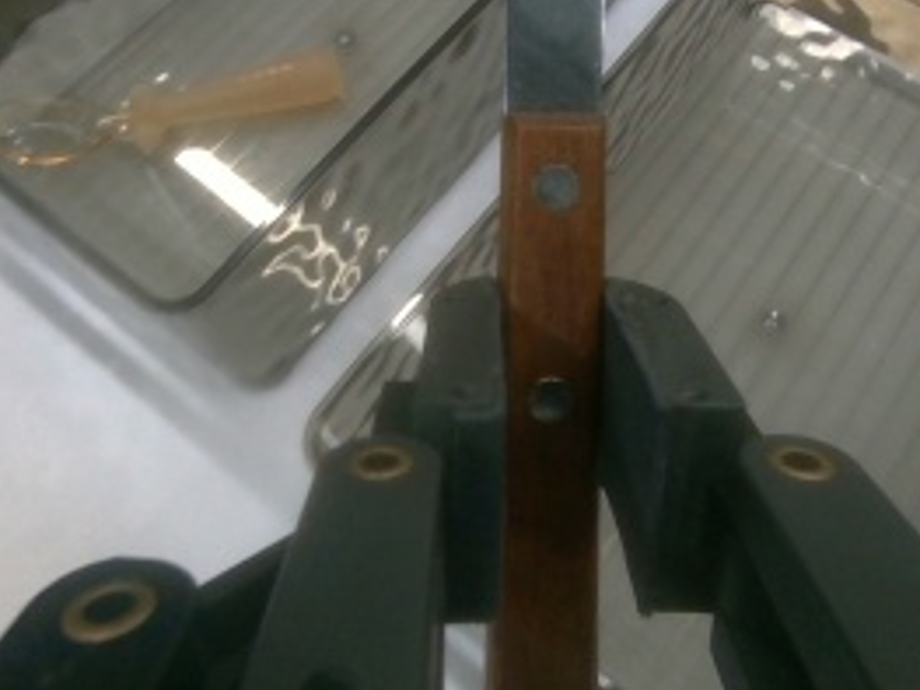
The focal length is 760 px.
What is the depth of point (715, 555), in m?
0.071
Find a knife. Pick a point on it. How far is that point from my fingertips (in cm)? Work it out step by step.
Where the fingertips would meet: at (541, 346), depth: about 11.2 cm
Knife: at (550, 215), depth: about 8.5 cm
Forward = object depth - fingertip depth = 8.5 - 11.2 = -2.7 cm
Right of the fingertips: about -0.1 cm
Down from the fingertips: about -1.7 cm
Straight-line distance = sqrt(forward^2 + right^2 + down^2) = sqrt((-2.7)^2 + (-0.1)^2 + (-1.7)^2) = 3.2 cm
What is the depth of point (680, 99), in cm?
29.0
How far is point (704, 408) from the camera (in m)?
0.069
